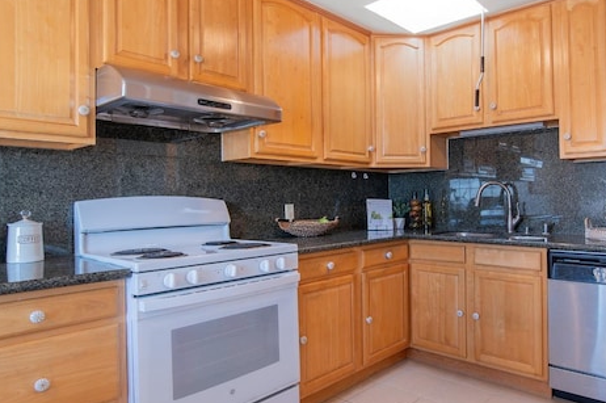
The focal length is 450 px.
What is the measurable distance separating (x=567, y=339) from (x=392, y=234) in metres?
1.21

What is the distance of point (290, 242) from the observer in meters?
2.60

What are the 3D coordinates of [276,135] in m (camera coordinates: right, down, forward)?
(-0.15, -0.37, 2.60)

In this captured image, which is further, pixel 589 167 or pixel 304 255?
pixel 589 167

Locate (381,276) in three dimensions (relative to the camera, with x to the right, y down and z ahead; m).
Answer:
(0.50, 0.47, 2.80)

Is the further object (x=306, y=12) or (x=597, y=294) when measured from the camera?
(x=306, y=12)

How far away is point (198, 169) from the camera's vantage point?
8.44 ft

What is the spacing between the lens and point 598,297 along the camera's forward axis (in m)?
2.22

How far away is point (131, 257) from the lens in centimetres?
181

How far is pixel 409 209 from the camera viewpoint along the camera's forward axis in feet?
11.7

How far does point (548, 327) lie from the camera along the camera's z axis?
2.40 meters

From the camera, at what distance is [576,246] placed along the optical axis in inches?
89.5

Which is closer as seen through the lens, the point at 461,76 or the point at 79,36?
the point at 79,36

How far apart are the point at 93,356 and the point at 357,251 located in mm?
1505

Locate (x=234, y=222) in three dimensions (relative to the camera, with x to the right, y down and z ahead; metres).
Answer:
(-0.41, 0.13, 2.73)

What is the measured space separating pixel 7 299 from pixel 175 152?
3.99ft

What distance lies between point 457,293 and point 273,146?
1.47 metres

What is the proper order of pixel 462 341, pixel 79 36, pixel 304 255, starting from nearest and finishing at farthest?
pixel 79 36 < pixel 304 255 < pixel 462 341

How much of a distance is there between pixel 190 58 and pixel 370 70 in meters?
1.45

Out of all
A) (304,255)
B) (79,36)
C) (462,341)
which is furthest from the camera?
(462,341)

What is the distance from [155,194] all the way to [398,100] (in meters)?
1.82

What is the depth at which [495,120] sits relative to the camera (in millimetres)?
2906

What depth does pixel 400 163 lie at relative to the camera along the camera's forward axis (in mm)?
3229
